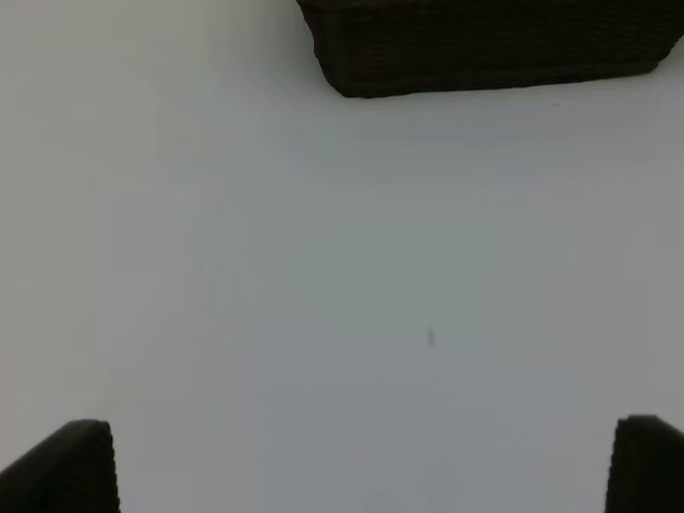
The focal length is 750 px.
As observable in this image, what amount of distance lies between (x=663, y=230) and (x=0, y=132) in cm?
42.8

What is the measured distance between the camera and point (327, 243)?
45.6cm

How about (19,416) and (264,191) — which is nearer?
(19,416)

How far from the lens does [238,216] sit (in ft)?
1.534

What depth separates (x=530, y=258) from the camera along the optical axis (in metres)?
0.451

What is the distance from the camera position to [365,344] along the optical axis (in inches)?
16.45

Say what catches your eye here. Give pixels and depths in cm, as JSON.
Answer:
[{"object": "dark basket", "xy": [486, 44], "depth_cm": 48.2}]

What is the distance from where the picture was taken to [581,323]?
1.399 ft

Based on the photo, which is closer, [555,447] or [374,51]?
[555,447]

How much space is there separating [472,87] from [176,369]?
0.911 feet

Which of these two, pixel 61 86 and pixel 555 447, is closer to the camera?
pixel 555 447

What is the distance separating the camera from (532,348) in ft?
1.368

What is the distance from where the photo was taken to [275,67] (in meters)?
0.542

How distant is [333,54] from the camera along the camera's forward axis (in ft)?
1.585

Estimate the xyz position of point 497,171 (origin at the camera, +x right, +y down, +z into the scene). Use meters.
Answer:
(0.101, -0.055, 0.489)

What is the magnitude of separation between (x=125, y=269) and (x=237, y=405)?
11.2 centimetres

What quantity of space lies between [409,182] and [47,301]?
22.8 cm

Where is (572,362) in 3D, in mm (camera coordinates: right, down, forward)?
(125, 58, 412)
